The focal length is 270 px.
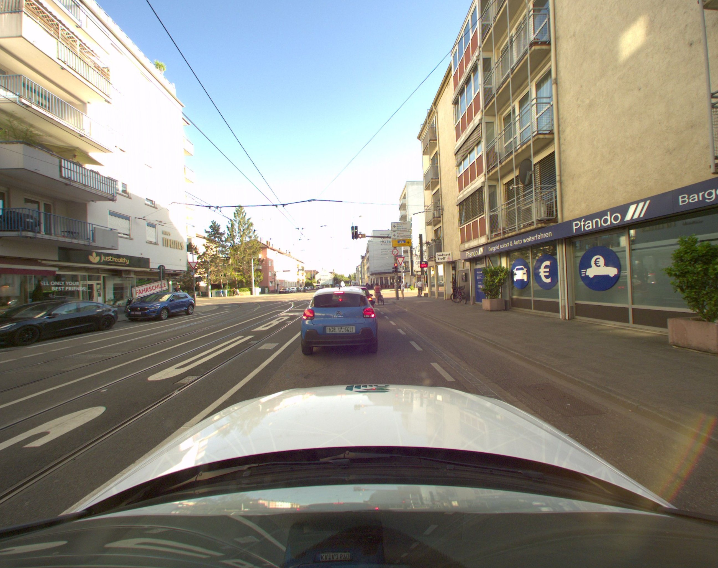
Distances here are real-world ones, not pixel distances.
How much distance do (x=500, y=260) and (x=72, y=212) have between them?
23.1 meters

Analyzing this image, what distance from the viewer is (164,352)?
6.62m

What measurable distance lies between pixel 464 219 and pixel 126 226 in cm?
2152

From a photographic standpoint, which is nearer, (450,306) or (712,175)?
(712,175)

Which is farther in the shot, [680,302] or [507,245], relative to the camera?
[507,245]

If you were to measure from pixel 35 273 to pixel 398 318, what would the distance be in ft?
53.4

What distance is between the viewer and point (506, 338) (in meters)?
6.48

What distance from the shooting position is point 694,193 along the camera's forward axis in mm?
4713

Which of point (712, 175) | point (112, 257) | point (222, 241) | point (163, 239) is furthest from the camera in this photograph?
point (222, 241)

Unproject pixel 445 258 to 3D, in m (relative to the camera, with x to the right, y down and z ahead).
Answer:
(5.35, -1.56, 17.64)

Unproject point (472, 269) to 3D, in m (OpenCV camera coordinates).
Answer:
(5.92, -0.69, 14.66)

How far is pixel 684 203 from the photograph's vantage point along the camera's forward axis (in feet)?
16.0

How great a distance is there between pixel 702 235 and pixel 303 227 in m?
17.2

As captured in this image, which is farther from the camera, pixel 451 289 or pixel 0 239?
pixel 451 289

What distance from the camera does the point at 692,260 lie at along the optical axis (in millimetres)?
4470

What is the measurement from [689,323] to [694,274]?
0.85 meters

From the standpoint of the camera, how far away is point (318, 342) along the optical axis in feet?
18.3

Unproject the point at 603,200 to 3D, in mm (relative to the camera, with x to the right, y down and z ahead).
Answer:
(6173, -2074, 6925)

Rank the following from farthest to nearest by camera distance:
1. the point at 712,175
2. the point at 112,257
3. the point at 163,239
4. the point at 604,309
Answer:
the point at 163,239, the point at 112,257, the point at 604,309, the point at 712,175

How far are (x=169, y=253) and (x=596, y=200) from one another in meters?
26.7

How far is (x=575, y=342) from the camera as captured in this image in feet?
18.2

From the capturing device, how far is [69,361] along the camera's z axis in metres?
6.17

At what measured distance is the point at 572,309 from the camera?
26.6 feet
